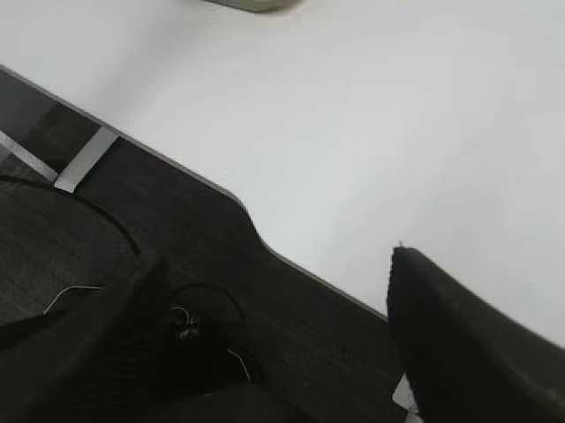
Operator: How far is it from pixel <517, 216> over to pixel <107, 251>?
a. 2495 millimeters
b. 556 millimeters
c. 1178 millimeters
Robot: c
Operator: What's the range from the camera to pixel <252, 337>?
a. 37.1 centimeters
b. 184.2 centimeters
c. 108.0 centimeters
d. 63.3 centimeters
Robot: c
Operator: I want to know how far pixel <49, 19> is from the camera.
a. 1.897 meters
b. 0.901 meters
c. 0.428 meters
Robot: c
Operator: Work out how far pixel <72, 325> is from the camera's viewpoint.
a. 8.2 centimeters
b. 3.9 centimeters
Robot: a
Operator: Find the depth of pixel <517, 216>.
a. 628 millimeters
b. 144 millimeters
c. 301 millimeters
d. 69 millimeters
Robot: c
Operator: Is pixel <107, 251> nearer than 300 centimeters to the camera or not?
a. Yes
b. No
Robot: a
